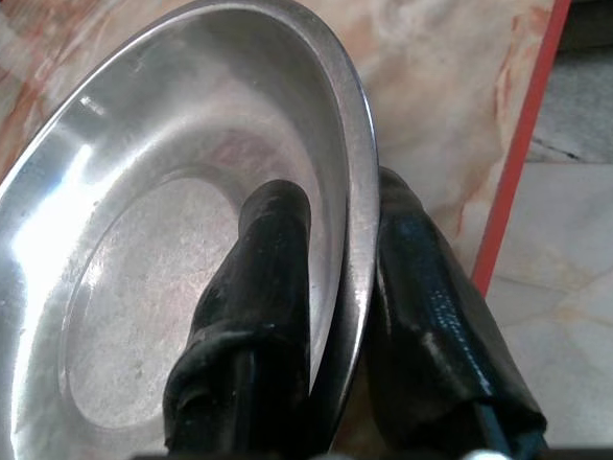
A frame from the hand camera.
<question>Give the depth of the spot at <75, 406> relative to the camera. (in inches) Digits only.</question>
<answer>5.8</answer>
<question>The spot at <219, 58> is how far from the camera (inches)? Digits only.</question>
<answer>6.0</answer>
<question>Ranking the spot at <93, 62> and the spot at <588, 392> by distance from the camera, which comes out farther?</question>
<answer>spot at <588, 392></answer>
